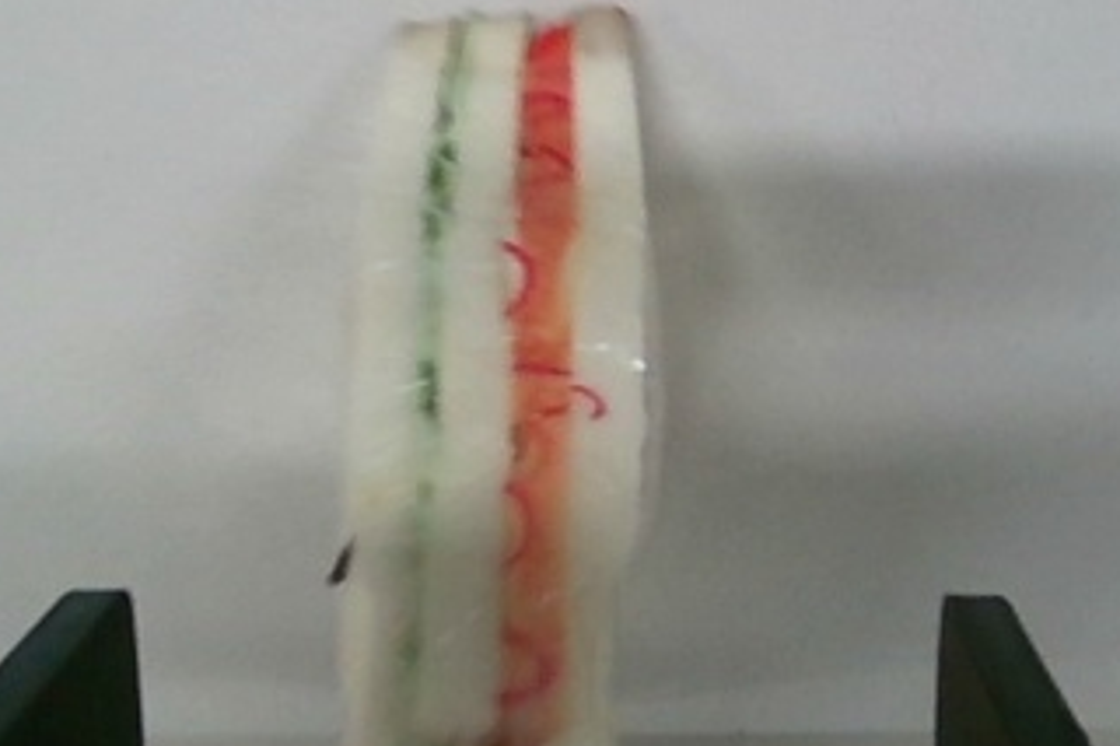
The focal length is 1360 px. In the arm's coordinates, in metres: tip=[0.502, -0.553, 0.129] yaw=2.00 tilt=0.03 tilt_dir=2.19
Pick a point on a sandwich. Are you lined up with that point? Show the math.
Sandwich: at (502, 436)
Going straight down, the gripper lands at: (563, 452)
Gap right in the image ≈ -0.010 m
Gap up in the image ≈ 0.002 m
Image right, in the arm's axes = (cos(yaw), sin(yaw)) = (cos(2.00), sin(2.00)) = (-0.416, 0.909)
Image up, in the arm's axes = (-sin(yaw), cos(yaw)) = (-0.909, -0.416)
Move = gap right × image right + gap up × image up = -0.010 × (-0.416, 0.909) + 0.002 × (-0.909, -0.416) = (0.002, -0.010) m
Goal = tip + move = (0.502, -0.553) + (0.002, -0.010) = (0.504, -0.563) m
Length of the move = √(0.002² + (-0.010)²) = 0.010 m
Lined up (within 0.02 m)? 0.010 < 0.02, so yes
